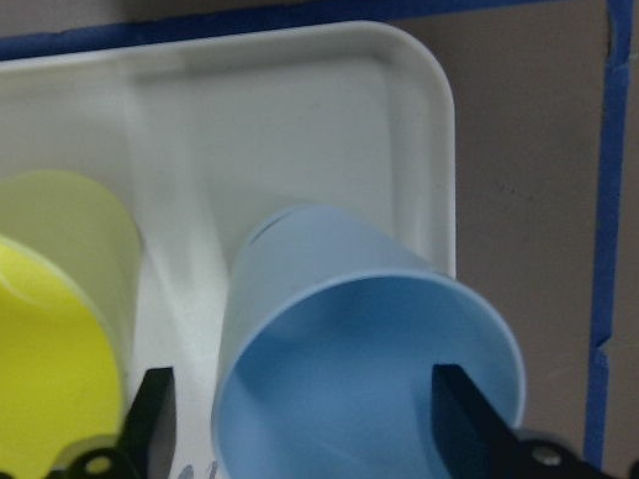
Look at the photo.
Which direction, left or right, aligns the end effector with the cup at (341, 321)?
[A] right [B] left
A
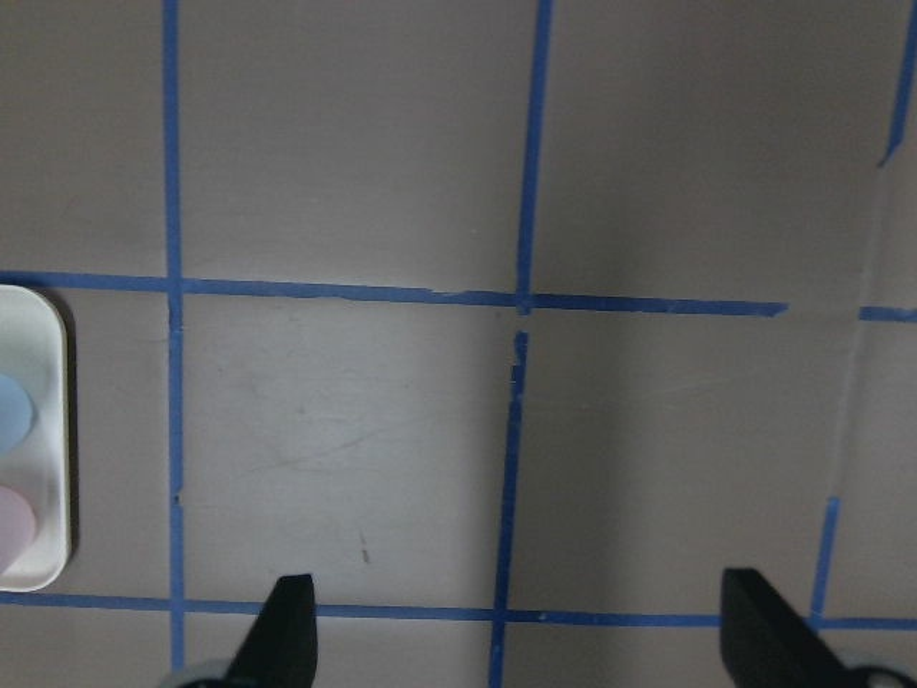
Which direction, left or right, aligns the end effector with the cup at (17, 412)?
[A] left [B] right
A
